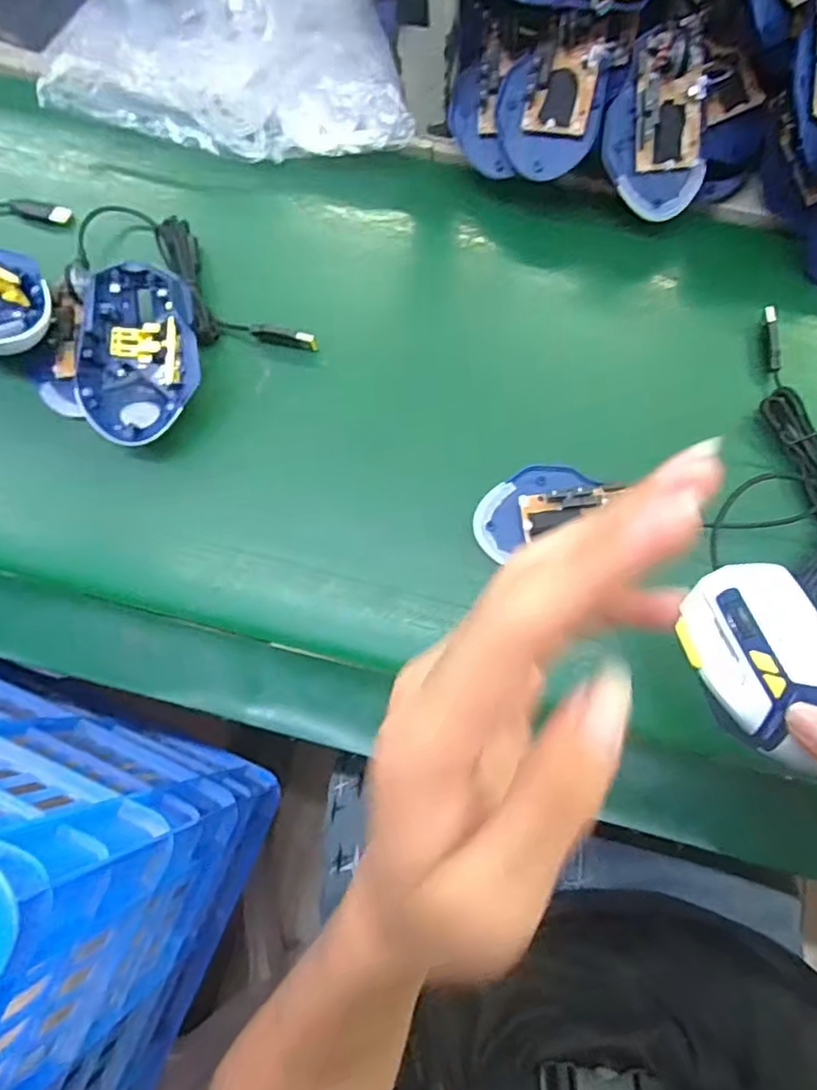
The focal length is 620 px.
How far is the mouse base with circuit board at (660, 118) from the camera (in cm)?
43.2
